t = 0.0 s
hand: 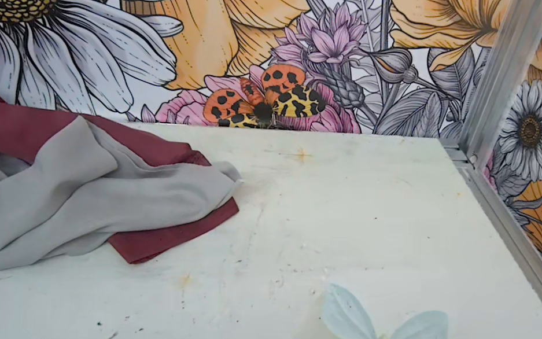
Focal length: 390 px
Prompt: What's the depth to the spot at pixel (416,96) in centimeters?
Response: 51.6

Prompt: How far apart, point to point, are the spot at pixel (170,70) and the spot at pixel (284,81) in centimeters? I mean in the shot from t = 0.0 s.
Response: 13.3

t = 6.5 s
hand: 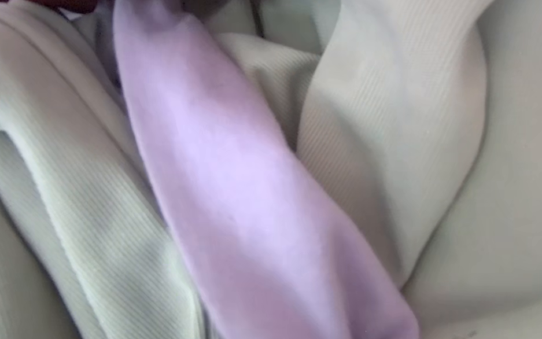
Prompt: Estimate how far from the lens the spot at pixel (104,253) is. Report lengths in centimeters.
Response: 10.8

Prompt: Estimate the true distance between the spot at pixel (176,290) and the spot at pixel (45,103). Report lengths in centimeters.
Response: 5.7

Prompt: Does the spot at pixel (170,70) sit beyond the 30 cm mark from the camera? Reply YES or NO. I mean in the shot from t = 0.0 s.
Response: YES.

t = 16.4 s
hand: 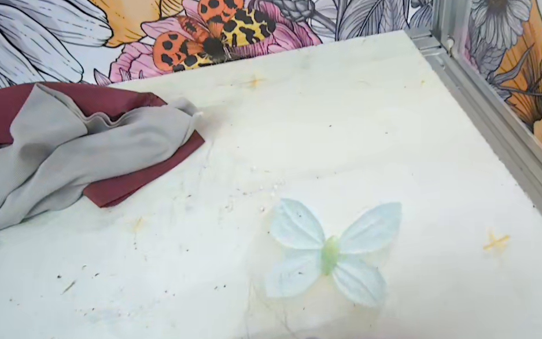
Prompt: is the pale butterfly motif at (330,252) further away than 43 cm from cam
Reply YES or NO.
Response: NO.

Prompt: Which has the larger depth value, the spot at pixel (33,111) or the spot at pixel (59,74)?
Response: spot at pixel (59,74)

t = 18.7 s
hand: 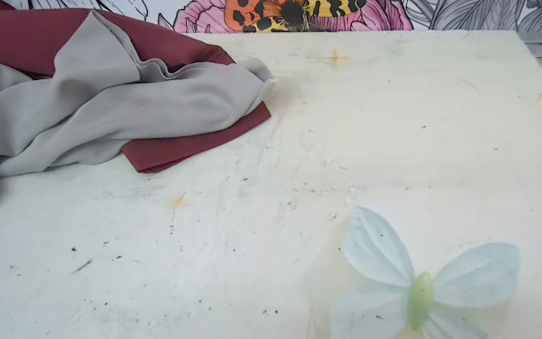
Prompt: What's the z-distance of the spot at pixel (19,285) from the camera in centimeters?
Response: 24.5

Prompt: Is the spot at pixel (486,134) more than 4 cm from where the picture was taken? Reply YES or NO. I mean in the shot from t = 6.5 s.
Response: YES.

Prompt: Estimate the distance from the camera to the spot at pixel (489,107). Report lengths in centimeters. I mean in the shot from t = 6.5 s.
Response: 8.0

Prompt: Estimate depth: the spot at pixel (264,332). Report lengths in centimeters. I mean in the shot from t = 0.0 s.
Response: 29.6

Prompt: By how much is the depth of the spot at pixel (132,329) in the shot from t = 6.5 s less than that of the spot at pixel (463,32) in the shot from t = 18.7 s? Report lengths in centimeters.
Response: 27.7

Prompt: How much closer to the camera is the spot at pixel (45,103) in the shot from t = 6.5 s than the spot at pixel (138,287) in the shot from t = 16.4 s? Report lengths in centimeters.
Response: 18.9

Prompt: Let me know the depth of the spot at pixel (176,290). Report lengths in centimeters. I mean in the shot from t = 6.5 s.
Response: 10.6

